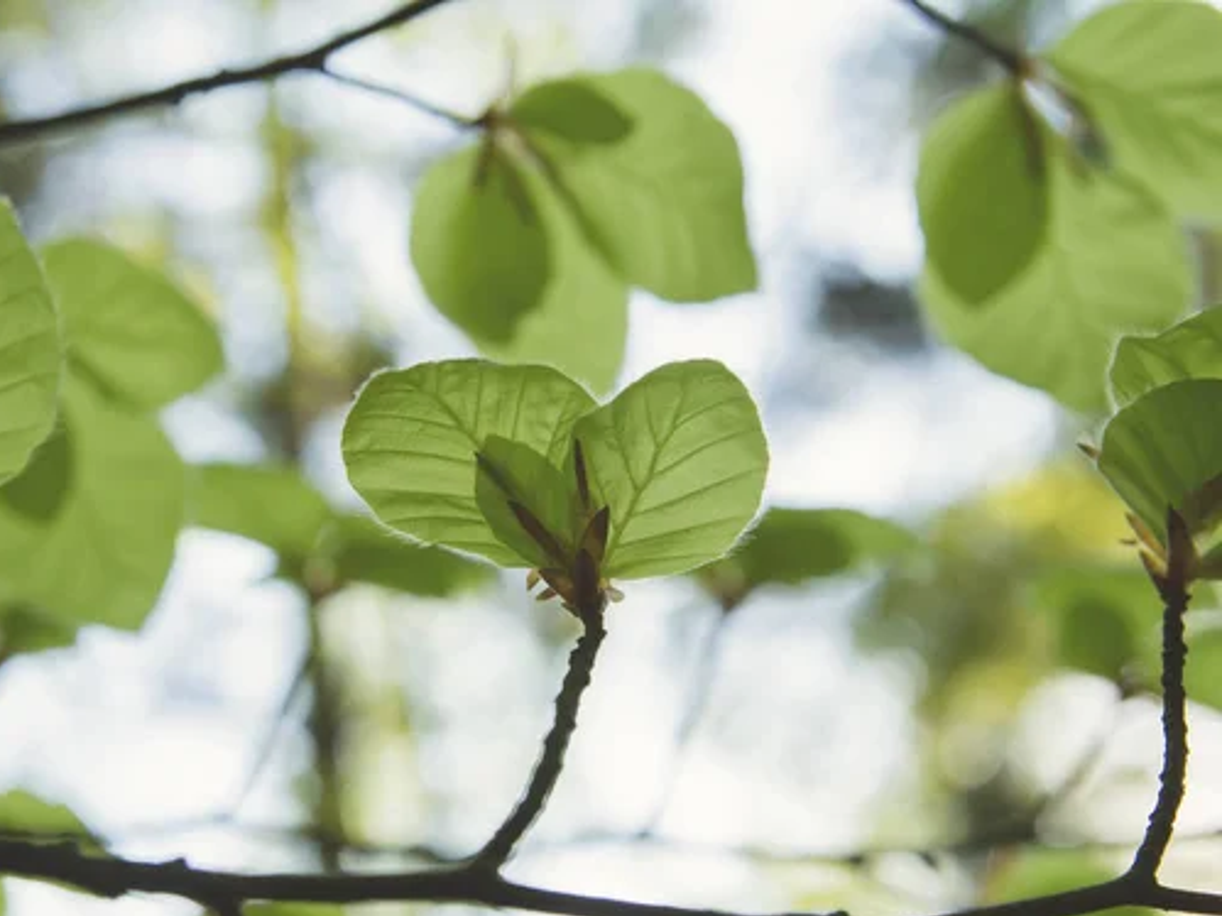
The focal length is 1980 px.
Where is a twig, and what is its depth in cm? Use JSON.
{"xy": [1171, 704], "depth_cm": 28.0}
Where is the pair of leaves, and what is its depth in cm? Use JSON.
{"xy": [535, 410], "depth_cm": 29.0}
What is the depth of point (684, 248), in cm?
37.8
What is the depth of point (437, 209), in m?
0.39
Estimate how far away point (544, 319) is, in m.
0.39
